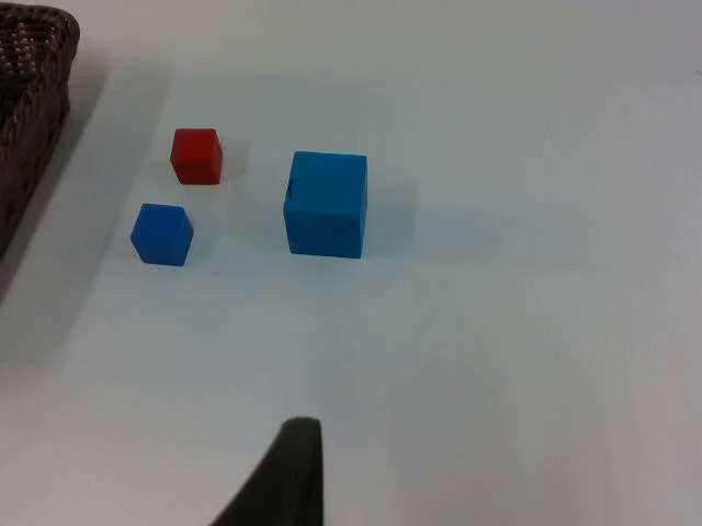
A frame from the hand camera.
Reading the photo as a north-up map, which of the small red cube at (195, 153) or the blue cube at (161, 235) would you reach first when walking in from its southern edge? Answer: the blue cube
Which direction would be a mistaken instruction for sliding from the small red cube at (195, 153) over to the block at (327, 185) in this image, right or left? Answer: left
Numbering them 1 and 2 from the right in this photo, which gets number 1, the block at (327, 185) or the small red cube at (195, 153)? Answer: the block
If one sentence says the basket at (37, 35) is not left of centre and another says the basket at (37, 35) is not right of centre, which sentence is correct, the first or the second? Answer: the second
